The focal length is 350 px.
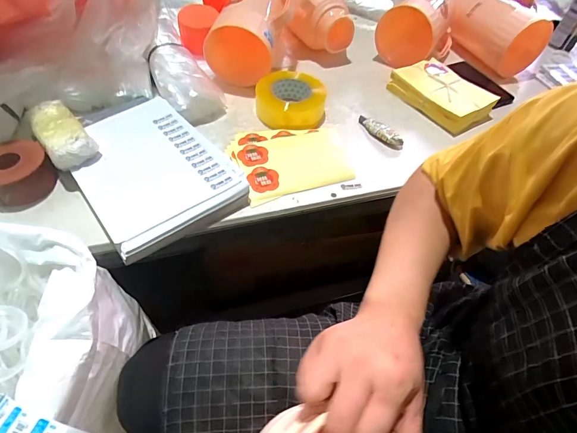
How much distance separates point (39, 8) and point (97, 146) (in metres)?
0.256

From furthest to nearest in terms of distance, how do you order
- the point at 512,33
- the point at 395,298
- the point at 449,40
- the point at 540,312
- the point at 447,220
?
the point at 449,40, the point at 512,33, the point at 447,220, the point at 395,298, the point at 540,312

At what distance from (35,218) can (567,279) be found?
644 mm

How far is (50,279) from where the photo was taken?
1.299 feet

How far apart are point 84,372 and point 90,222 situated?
0.258 metres

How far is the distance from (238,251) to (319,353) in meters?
0.508

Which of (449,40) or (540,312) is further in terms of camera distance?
(449,40)

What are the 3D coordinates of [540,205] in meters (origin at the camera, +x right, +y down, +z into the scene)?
(0.189, -0.008, 0.261)

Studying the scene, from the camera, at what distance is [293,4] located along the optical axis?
2.374ft

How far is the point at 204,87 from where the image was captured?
659 mm

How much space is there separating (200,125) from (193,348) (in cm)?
42.9

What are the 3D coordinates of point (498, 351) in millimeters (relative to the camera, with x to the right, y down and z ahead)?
(170, 109, 282)

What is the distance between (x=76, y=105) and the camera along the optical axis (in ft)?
2.213

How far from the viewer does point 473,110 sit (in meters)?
0.702

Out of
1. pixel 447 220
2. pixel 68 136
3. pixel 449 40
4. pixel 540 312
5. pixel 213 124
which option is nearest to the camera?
pixel 540 312

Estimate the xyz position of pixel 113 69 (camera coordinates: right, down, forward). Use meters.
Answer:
(-0.317, -0.267, 0.635)

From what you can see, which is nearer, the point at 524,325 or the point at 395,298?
the point at 524,325

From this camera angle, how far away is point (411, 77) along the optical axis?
75.1cm

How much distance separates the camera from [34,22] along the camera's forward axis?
1.867ft

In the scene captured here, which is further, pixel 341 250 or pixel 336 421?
pixel 341 250

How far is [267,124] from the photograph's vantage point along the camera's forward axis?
2.224 feet

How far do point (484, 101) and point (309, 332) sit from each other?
597mm

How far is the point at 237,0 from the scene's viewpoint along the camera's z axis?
70.8 cm
